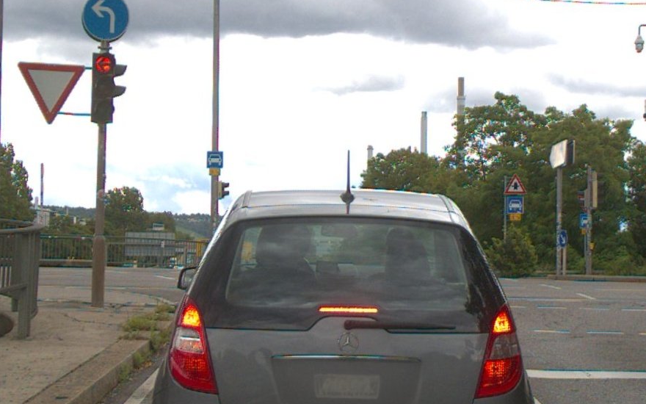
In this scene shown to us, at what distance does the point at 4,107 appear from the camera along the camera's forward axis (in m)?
11.7

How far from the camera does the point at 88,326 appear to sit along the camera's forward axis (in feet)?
42.7

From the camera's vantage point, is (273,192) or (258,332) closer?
(258,332)

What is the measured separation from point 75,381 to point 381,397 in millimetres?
4351

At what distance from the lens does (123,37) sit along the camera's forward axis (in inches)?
606

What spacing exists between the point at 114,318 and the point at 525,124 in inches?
2364

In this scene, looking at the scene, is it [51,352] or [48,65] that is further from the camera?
[48,65]

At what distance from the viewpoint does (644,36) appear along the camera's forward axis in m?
29.3

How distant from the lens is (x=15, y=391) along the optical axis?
27.2ft

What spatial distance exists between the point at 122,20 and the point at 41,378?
24.0 feet

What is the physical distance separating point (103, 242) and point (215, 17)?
1046cm

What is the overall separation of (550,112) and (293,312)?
57.2 meters

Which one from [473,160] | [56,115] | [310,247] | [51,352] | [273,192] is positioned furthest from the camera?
[473,160]

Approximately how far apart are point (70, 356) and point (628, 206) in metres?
46.3

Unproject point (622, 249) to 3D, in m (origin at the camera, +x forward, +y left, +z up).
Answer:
(49.84, -12.69, -1.92)

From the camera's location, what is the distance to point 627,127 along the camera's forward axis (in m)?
58.7

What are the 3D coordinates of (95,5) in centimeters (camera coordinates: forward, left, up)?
(1537, 292, 241)

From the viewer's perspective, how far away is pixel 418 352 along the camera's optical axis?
5.06m

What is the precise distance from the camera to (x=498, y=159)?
202 feet

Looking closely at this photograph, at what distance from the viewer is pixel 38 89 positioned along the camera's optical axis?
1511 cm

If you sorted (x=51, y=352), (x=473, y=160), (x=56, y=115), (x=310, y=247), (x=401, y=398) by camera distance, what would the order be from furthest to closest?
(x=473, y=160) > (x=56, y=115) > (x=51, y=352) > (x=310, y=247) > (x=401, y=398)

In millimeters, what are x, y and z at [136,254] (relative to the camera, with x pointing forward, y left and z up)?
(41500, 6496, -1733)

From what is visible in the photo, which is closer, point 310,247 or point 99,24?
point 310,247
